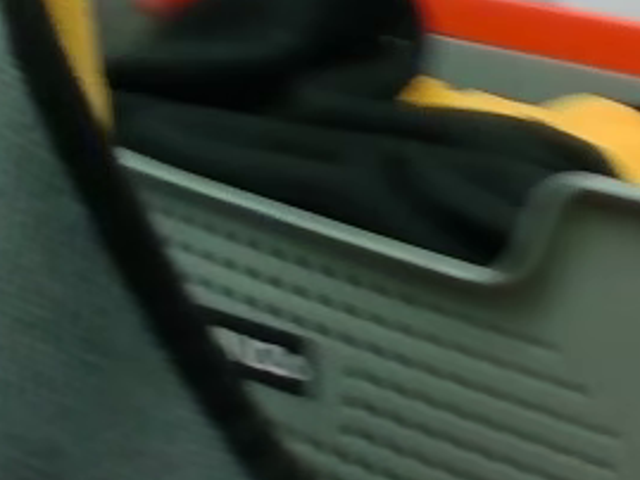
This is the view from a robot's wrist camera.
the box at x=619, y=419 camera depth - 0.419 m
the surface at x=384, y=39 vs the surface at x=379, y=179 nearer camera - the surface at x=379, y=179
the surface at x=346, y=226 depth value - 0.450 m
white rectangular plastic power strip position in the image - no white rectangular plastic power strip in this image
